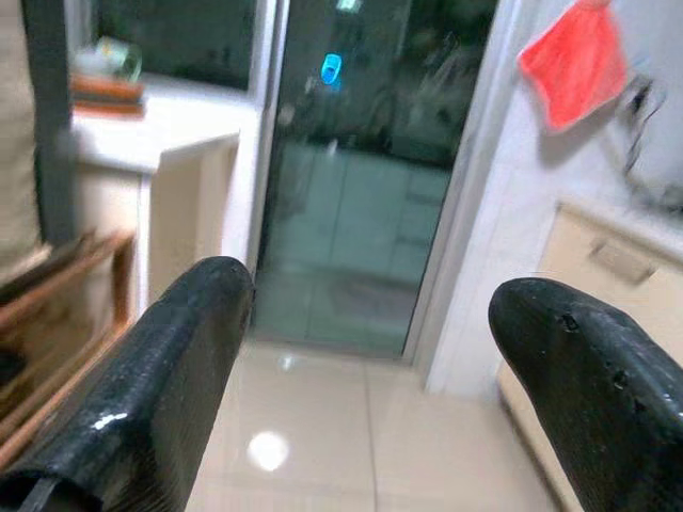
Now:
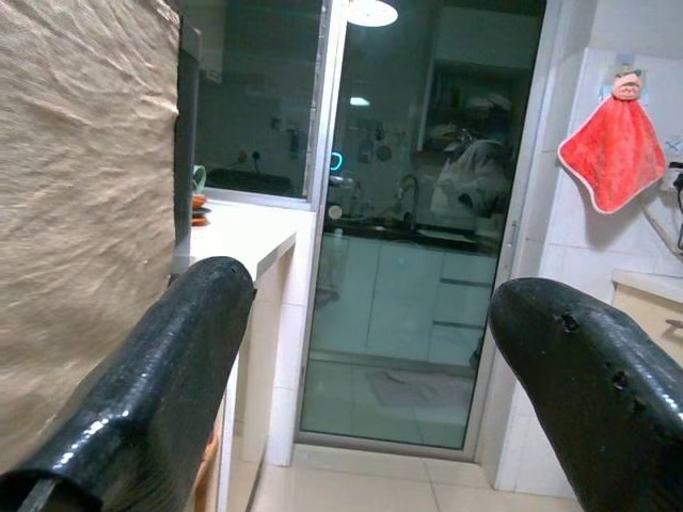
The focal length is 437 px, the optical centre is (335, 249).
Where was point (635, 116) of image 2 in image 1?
[600, 26]
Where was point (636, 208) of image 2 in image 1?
[590, 126]
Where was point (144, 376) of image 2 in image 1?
on the gripper
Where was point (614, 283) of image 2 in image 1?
[557, 205]
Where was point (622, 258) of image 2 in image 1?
[570, 180]
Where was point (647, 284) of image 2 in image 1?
[586, 206]
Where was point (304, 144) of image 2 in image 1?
[253, 40]
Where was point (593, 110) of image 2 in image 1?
[559, 15]
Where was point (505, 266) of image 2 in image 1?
[456, 183]
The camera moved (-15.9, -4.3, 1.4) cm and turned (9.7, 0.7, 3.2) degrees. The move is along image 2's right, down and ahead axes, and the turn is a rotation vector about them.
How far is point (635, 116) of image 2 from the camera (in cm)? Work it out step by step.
Same point in image 1: (600, 26)
Lens distortion: small
Without the rotation = (600, 26) rotated by (-9.7, -0.7, -3.2) degrees = (565, 101)
Disparity in x = 565 - 635 = -70 px
Pixels from centre = 565 - 335 = 230 px
Depth = (focal length * move right - pixels from centre * move ahead) / disparity = (437 * (-15.9) - 230 * 1.4) / (-70) = (-6948.3 - 322) / (-70) = -7270.3 / (-70) = 103.9 cm
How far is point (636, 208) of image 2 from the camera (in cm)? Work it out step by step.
Same point in image 1: (590, 126)
Lens distortion: small
Without the rotation = (590, 126) rotated by (-9.7, -0.7, -3.2) degrees = (569, 190)
Disparity in x = 569 - 636 = -67 px
Pixels from centre = 569 - 335 = 234 px
Depth = (focal length * move right - pixels from centre * move ahead) / disparity = (437 * (-15.9) - 234 * 1.4) / (-67) = (-6948.3 - 327.6) / (-67) = -7275.9 / (-67) = 108.6 cm
